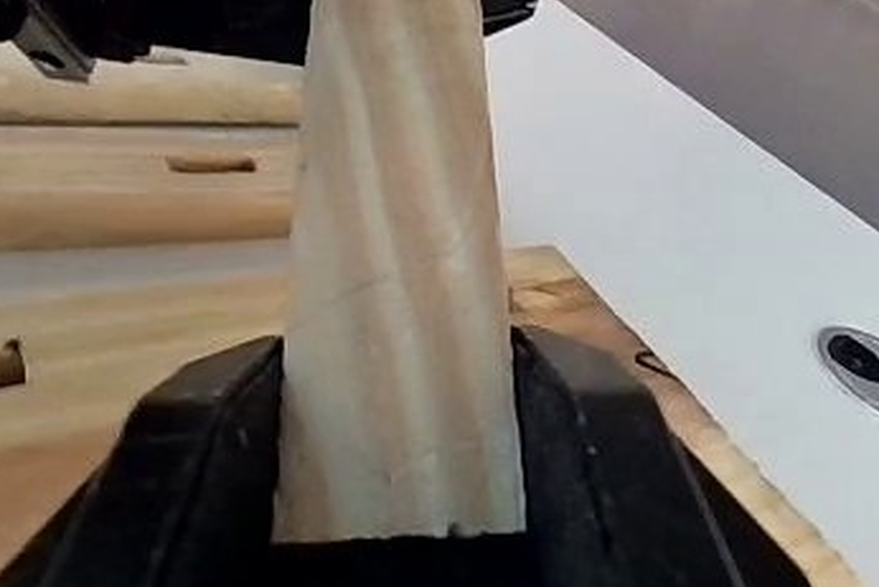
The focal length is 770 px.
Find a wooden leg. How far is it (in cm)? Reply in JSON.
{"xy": [397, 374], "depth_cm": 9.2}
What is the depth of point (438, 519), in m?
0.08
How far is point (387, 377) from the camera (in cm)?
9.2
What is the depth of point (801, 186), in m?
0.45
